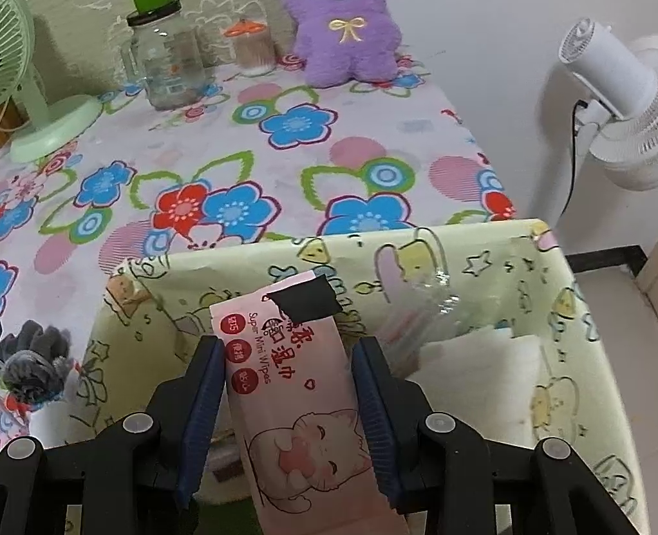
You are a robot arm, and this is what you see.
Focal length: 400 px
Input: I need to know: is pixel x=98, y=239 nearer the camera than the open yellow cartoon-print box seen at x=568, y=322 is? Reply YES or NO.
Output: NO.
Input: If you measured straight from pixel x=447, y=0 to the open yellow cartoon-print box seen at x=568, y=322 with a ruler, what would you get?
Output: 57.4 centimetres.
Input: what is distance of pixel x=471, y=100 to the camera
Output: 63.9 centimetres.
